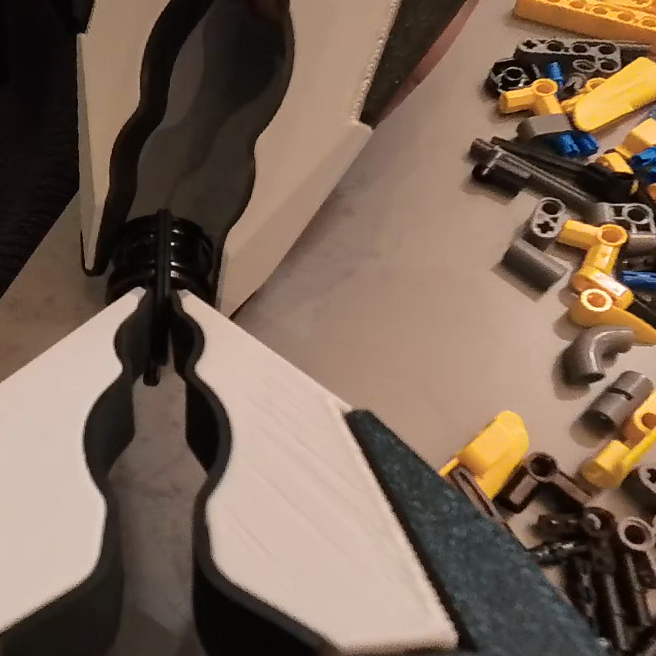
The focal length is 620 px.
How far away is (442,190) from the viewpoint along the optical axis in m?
0.22

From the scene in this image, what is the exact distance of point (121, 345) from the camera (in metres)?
0.11

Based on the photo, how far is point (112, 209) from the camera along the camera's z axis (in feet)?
0.54

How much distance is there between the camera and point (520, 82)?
24.1 centimetres

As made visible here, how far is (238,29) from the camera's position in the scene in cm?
25.3

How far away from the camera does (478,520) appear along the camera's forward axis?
0.09 metres

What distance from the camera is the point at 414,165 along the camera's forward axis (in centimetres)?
22.4
